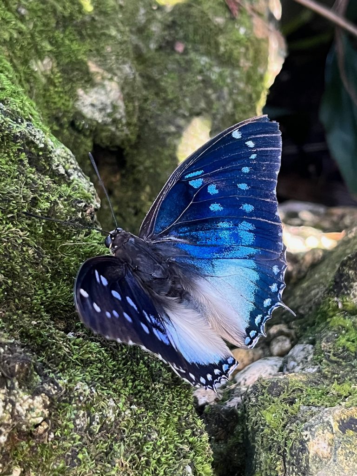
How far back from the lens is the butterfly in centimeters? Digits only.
19.7
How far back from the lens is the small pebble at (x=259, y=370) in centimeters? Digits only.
19.3
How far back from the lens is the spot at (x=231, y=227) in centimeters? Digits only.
19.2
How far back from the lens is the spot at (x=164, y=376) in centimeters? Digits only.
17.4
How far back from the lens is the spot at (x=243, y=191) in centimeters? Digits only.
18.9
